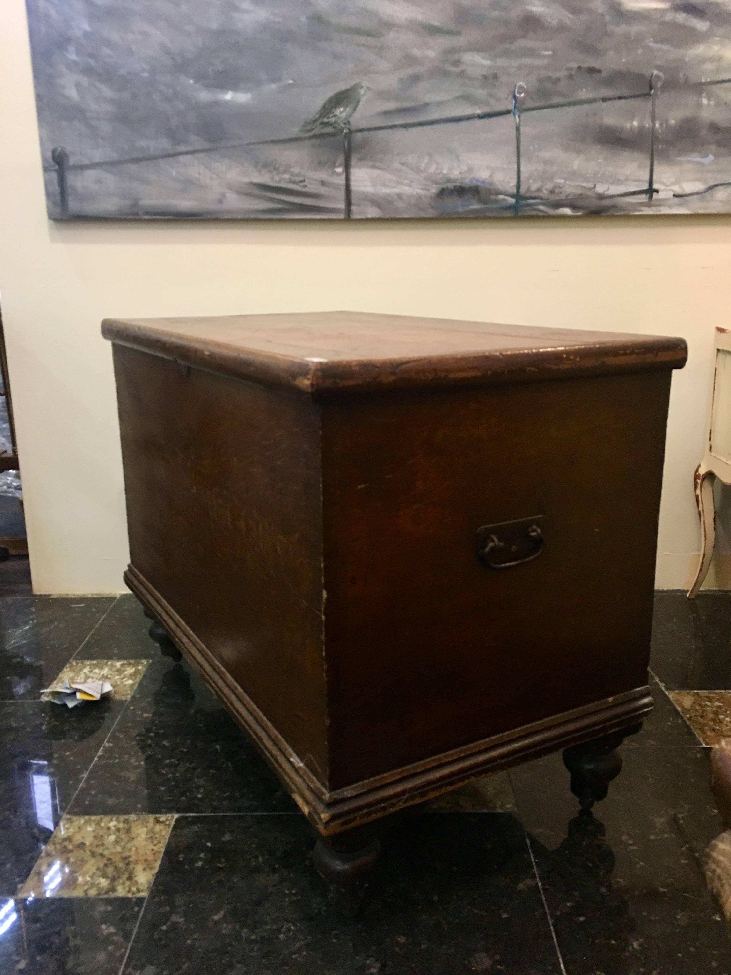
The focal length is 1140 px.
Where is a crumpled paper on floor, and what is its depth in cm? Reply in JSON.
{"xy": [77, 692], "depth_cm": 263.4}
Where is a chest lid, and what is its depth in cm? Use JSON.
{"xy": [389, 350], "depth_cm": 173.0}
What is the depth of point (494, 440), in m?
1.805
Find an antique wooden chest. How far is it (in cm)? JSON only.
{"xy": [399, 538], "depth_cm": 174.8}
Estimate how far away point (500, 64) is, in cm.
292.2
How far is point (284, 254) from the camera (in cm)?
311.2
